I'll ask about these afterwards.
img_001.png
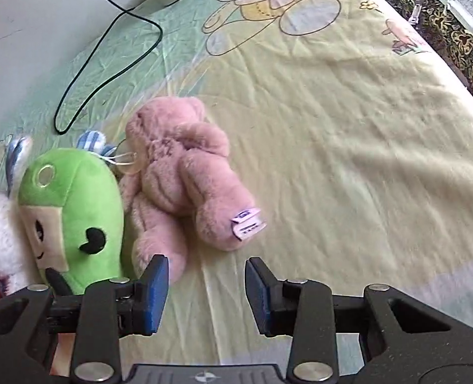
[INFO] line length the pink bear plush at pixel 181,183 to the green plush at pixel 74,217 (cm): 7.8
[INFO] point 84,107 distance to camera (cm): 48.6
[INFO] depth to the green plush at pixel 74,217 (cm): 21.7
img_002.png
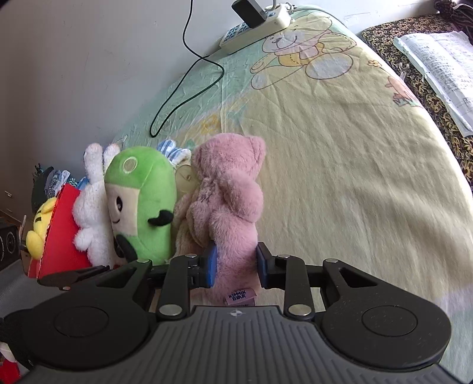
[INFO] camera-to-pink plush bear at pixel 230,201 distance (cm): 13.9
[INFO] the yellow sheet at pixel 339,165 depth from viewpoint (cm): 16.9
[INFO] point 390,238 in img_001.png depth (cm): 20.0
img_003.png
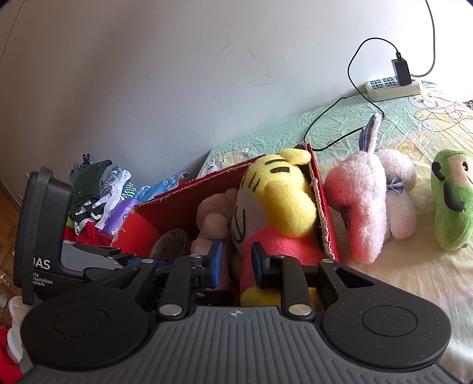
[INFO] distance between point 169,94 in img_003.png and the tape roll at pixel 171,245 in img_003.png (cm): 50.0
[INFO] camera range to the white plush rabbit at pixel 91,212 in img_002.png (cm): 22.9
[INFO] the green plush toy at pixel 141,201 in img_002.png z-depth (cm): 17.3
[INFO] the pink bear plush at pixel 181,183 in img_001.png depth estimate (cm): 25.7
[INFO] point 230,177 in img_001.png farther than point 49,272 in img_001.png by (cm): 4.1
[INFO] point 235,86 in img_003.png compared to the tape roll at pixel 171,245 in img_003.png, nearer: tape roll at pixel 171,245 in img_003.png
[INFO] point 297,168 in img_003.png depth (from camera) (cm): 19.5
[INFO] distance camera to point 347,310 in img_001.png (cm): 8.8
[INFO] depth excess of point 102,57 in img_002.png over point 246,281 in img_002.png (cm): 34.2
